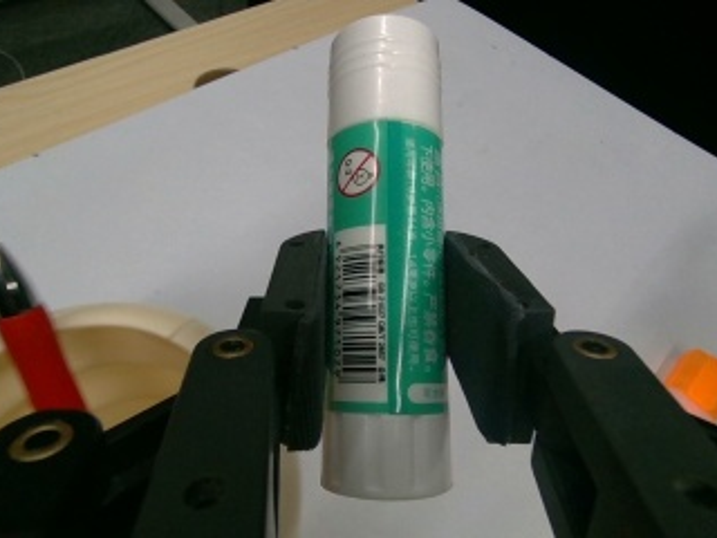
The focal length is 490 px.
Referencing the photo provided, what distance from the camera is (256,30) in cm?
42.0

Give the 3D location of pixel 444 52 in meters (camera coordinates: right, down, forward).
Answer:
(0.072, -0.181, 0.408)

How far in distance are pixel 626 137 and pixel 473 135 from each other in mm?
130

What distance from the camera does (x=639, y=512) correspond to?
0.048m

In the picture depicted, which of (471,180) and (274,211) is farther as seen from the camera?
(471,180)

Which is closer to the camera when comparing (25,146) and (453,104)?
(25,146)

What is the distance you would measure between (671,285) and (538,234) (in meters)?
0.086

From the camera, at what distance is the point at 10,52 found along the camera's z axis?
129.5 centimetres

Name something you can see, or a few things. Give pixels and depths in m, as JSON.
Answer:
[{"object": "cream cup", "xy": [117, 375], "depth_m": 0.144}]

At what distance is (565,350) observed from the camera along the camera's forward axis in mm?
68

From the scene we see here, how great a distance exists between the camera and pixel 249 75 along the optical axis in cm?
34.9

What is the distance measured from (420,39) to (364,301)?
51 mm

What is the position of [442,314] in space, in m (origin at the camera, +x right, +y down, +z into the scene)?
(0.015, 0.008, 0.088)

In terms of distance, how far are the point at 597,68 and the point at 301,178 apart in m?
0.475

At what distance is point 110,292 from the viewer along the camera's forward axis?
238 mm

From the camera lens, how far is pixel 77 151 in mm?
286

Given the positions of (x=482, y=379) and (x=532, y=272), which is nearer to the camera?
(x=482, y=379)

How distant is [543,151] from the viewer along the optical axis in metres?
0.354
